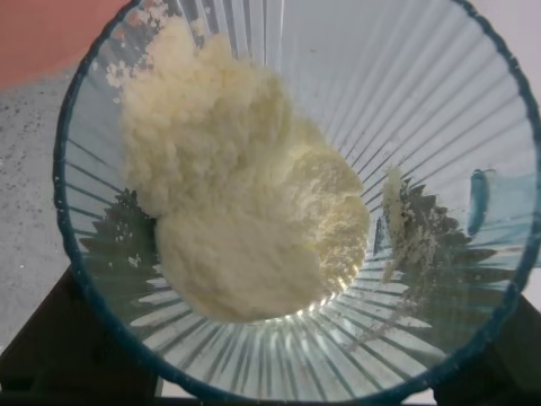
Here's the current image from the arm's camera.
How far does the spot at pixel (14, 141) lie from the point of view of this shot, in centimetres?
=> The spot at pixel (14, 141) sits about 20.6 cm away.
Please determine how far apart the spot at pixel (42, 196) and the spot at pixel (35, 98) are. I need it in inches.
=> My estimate is 3.4 in.
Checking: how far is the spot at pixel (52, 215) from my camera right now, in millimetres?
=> Roughly 283 mm.
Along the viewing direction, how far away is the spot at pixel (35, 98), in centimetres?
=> It's 20.1 cm away.
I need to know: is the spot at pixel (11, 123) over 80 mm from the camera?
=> yes
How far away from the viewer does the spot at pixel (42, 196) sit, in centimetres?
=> It's 25.8 cm away.
